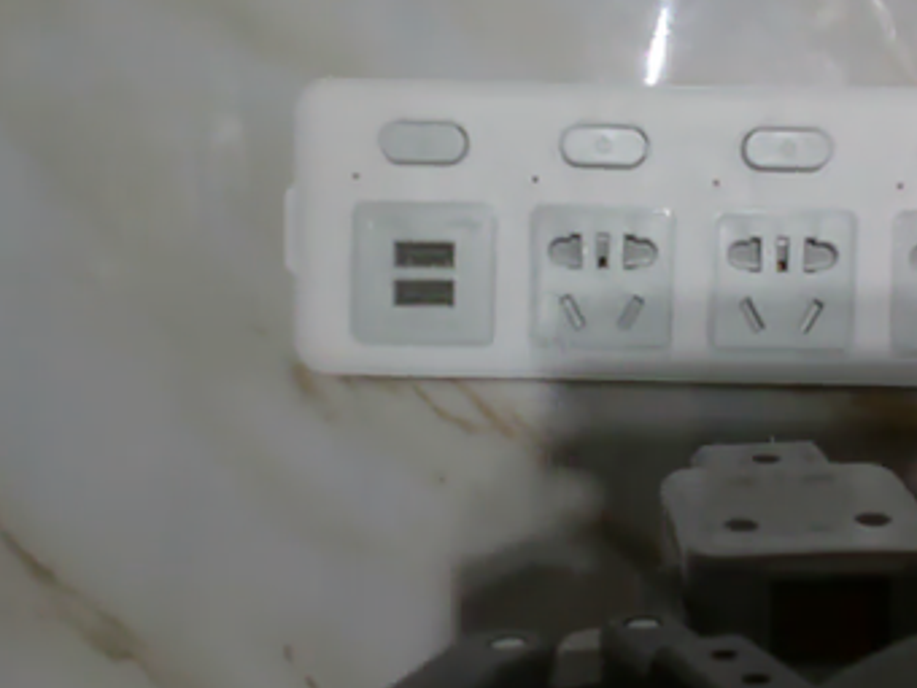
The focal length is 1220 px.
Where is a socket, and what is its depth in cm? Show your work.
Position in the image: (786, 249)
Edges: (782, 211), (782, 349)
Span in the image = 349 − 211 = 138 px
True span ≈ 3.2 cm
Distance = focal length × true span / span in the image = 1220 × 3.2 / 138 = 28.3 cm
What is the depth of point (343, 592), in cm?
31.9
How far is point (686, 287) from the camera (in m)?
0.28
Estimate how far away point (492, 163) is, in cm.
27.8
